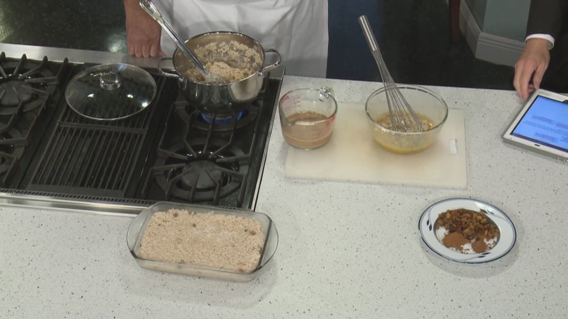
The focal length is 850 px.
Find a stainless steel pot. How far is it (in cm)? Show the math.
Pixel: (219, 92)
Opposite edges: (163, 73), (279, 65)
Size in the image = sqrt((279 - 163)^2 + (73 - 65)^2) = 116 px
Real size ≈ 26.2 cm
Distance = focal length * real size / size in the image = 850 * 26.2 / 116 = 192.0 cm
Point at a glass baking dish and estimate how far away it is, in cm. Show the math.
Pixel: (200, 271)
Opposite edges: (127, 237), (275, 248)
Size in the image = sqrt((275 - 127)^2 + (248 - 237)^2) = 148 px
Real size ≈ 29.2 cm
Distance = focal length * real size / size in the image = 850 * 29.2 / 148 = 167.7 cm
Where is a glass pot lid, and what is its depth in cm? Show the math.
Pixel: (111, 91)
Opposite edges: (65, 96), (155, 86)
Size in the image = sqrt((155 - 65)^2 + (96 - 86)^2) = 91 px
Real size ≈ 21.3 cm
Distance = focal length * real size / size in the image = 850 * 21.3 / 91 = 199.0 cm
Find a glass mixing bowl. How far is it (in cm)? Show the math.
Pixel: (419, 107)
Opposite edges: (369, 125), (447, 112)
Size in the image = sqrt((447 - 369)^2 + (125 - 112)^2) = 79 px
Real size ≈ 17.9 cm
Distance = focal length * real size / size in the image = 850 * 17.9 / 79 = 192.6 cm
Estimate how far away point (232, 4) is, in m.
2.210
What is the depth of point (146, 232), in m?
1.678
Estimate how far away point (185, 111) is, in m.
2.014
